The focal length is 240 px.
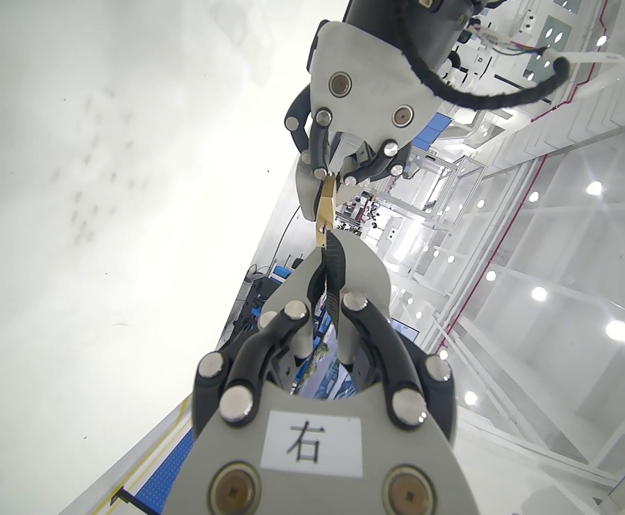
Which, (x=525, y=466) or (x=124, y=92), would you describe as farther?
(x=525, y=466)

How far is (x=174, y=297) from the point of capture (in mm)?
334

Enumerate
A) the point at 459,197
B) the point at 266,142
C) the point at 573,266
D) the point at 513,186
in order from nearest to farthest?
1. the point at 266,142
2. the point at 459,197
3. the point at 573,266
4. the point at 513,186

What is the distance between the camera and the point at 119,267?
224 millimetres

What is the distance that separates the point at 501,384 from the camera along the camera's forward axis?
14.687 feet

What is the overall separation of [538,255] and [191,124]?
6.595m

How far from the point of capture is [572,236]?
424.3 centimetres

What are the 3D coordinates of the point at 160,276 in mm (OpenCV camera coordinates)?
(-201, 38, 285)

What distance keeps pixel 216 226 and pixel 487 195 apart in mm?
7978

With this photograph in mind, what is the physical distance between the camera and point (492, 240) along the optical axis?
5.752m

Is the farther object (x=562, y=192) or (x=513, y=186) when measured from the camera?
(x=513, y=186)

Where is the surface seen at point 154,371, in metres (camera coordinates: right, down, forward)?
(-0.277, 0.209, 0.368)

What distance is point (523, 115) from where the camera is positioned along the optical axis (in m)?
5.441

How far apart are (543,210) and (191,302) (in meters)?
6.887

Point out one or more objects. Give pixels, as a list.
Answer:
- padlock (326,207)

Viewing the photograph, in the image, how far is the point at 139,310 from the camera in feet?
0.909

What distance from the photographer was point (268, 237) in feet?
8.721

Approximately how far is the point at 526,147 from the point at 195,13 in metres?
7.088
